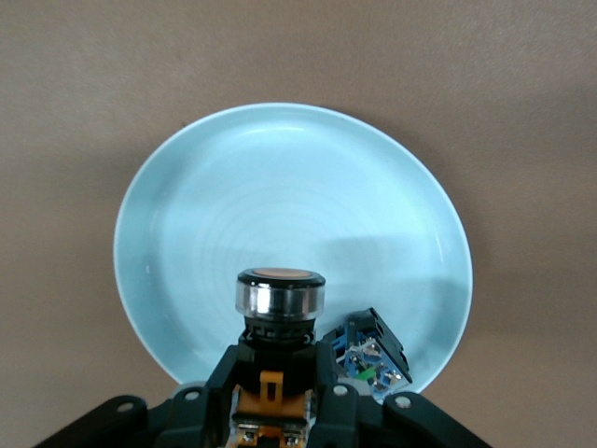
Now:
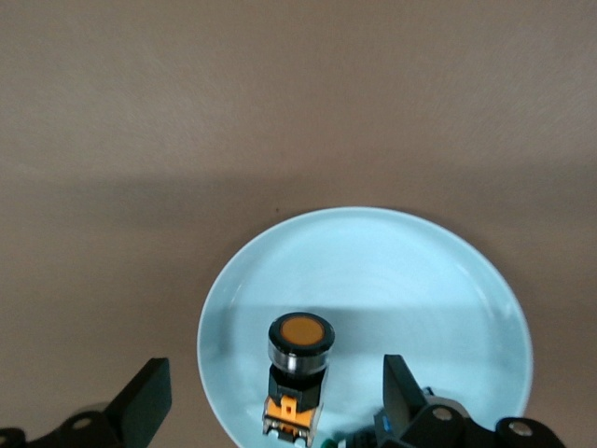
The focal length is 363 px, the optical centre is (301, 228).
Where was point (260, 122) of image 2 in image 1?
[149, 18]
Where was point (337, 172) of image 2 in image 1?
[245, 71]
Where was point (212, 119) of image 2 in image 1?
[93, 20]
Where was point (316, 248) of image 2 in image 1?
[234, 167]
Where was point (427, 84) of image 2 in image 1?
out of view
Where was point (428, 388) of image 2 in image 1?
[378, 316]
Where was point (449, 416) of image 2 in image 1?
on the gripper
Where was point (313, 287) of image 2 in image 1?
[239, 213]
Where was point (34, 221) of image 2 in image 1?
out of view
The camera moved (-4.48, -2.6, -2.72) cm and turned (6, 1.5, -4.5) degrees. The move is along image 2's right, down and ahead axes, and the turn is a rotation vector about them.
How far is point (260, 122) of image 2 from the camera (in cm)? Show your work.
In image 1: (149, 18)
Lens distortion: small
Corrected for the turn = (149, 18) rotated by (-6, -1.5, 4.5) degrees = (161, 53)
Disparity in x = 161 - 260 = -99 px
Pixels from centre = 161 - 301 = -140 px
Depth = (focal length * move right - pixels from centre * move ahead) / disparity = (363 * (-4.48) - (-140) * (-2.72)) / (-99) = (-1626.24 - 380.8) / (-99) = -2007.04 / (-99) = 20.3 cm
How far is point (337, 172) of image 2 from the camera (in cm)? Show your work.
In image 1: (245, 71)
Lens distortion: small
Corrected for the turn = (245, 71) rotated by (-6, -1.5, 4.5) degrees = (248, 110)
Disparity in x = 248 - 337 = -89 px
Pixels from centre = 248 - 301 = -53 px
Depth = (focal length * move right - pixels from centre * move ahead) / disparity = (363 * (-4.48) - (-53) * (-2.72)) / (-89) = (-1626.24 - 144.16) / (-89) = -1770.4 / (-89) = 19.9 cm
